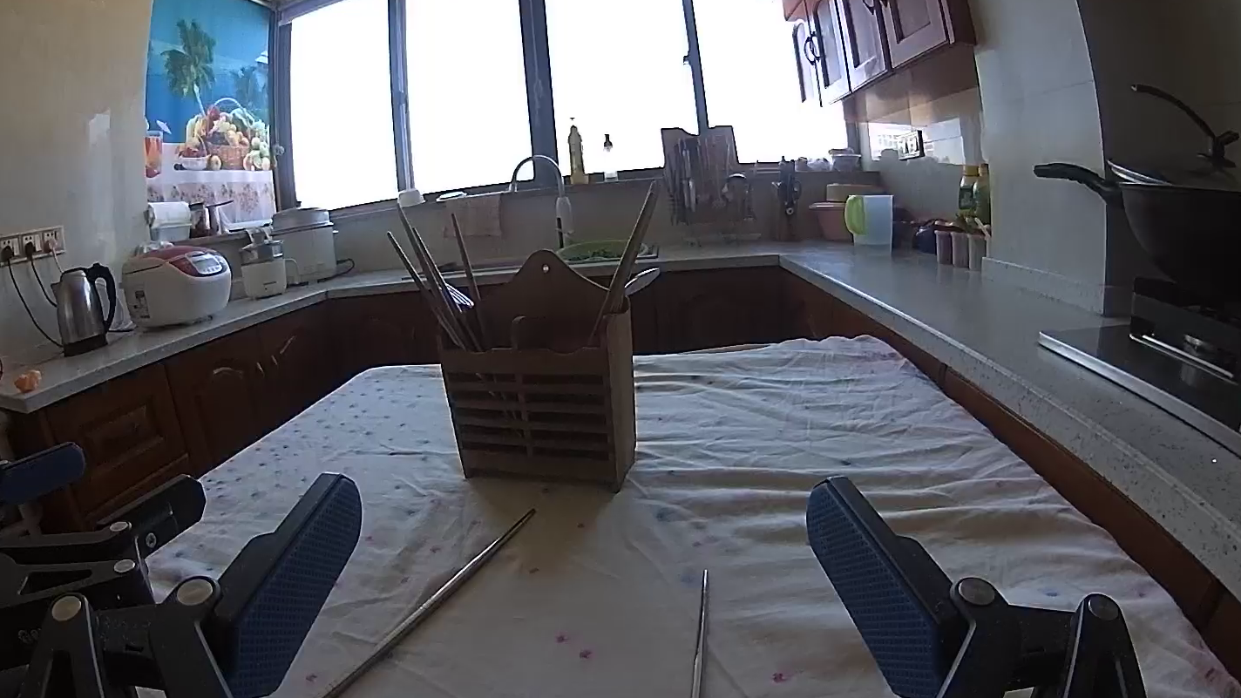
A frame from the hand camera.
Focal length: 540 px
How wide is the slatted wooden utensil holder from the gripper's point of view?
15.5 centimetres.
